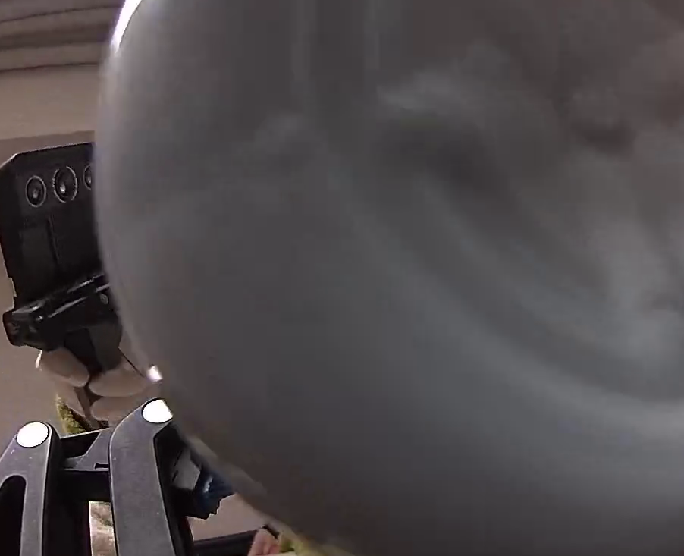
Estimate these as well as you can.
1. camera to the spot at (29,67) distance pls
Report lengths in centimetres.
about 115.7 centimetres
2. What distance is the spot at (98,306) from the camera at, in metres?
about 0.191 metres
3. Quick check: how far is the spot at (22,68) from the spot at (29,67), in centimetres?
about 2.9 centimetres
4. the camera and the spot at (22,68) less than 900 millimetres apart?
no
